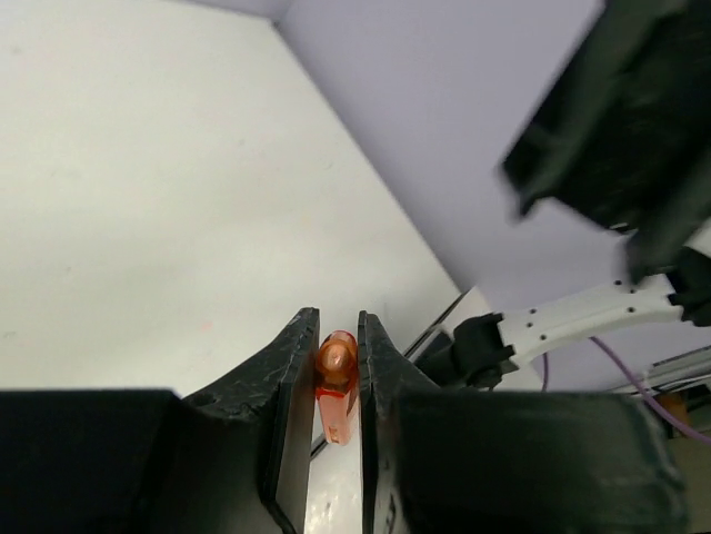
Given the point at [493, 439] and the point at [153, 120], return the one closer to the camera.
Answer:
the point at [493, 439]
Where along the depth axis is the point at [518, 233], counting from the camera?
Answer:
approximately 805 mm
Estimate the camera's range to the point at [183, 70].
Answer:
approximately 649 mm
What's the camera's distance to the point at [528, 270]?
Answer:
approximately 816 mm
